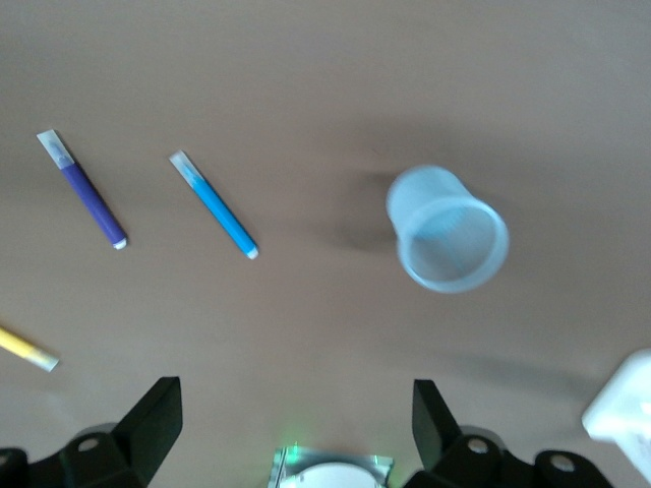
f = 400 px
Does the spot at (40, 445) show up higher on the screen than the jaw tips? No
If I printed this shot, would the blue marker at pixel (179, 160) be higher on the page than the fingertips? Yes
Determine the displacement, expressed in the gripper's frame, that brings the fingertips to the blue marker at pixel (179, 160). Left by 13.6cm, up by 11.8cm, forward by 24.7cm
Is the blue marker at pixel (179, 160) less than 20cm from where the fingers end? No
